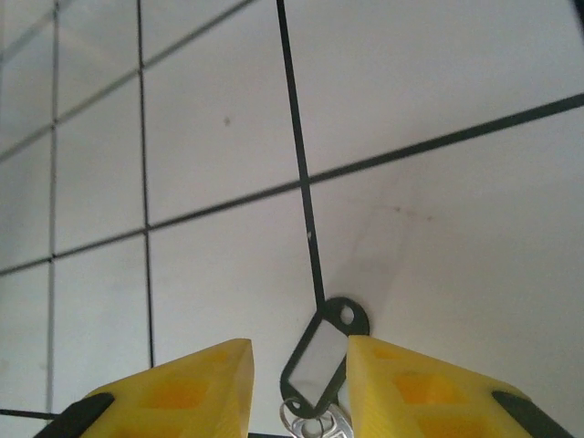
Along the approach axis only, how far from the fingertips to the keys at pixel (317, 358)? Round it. 3cm
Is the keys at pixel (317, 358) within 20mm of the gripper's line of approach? no
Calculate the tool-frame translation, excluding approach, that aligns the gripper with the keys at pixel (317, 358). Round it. right: 1cm and down: 3cm
